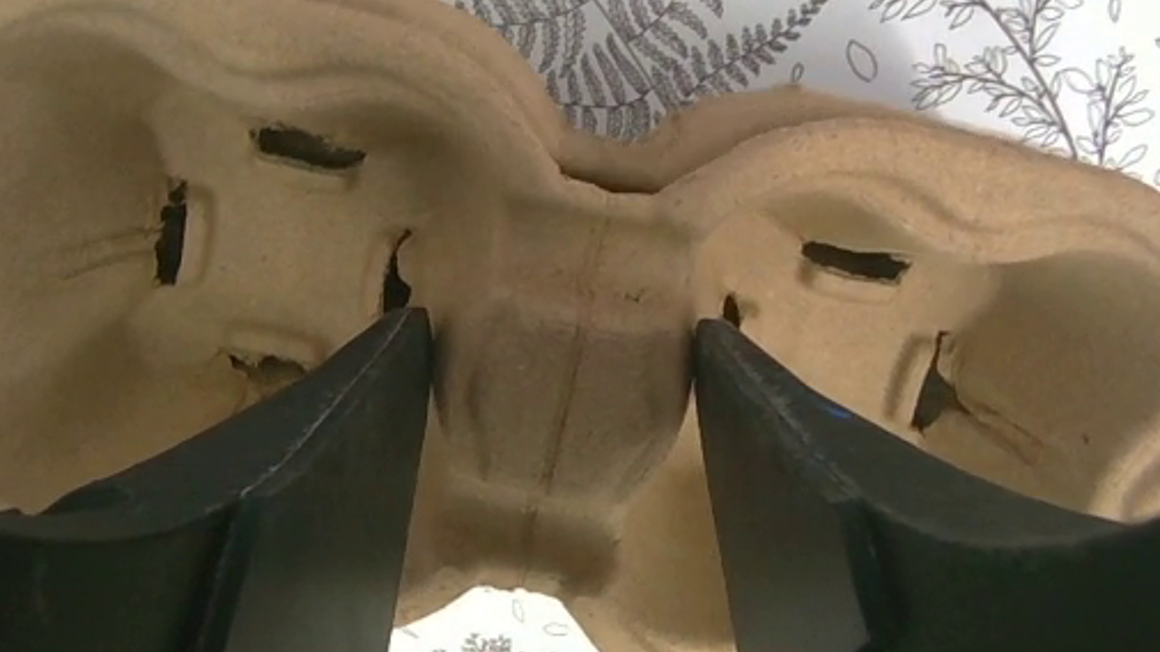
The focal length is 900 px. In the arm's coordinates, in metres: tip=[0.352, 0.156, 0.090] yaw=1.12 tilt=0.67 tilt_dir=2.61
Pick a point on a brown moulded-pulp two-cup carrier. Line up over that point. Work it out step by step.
Brown moulded-pulp two-cup carrier: at (164, 164)
Spot straight below the gripper: (559, 337)
Error right in the picture ≈ -0.071 m
Error up in the picture ≈ 0.027 m
Picture right, in the arm's axes = (cos(yaw), sin(yaw)) = (cos(1.12), sin(1.12)) = (0.436, 0.900)
Picture up, in the arm's axes = (-sin(yaw), cos(yaw)) = (-0.900, 0.436)
Move = error right × picture right + error up × picture up = -0.071 × (0.436, 0.900) + 0.027 × (-0.900, 0.436) = (-0.055, -0.052) m
Goal = tip + move = (0.352, 0.156) + (-0.055, -0.052) = (0.297, 0.104) m
Distance to move = √((-0.055)² + (-0.052)²) = 0.076 m
Already lined up (within 0.02 m)? 0.076 ≥ 0.02, so no
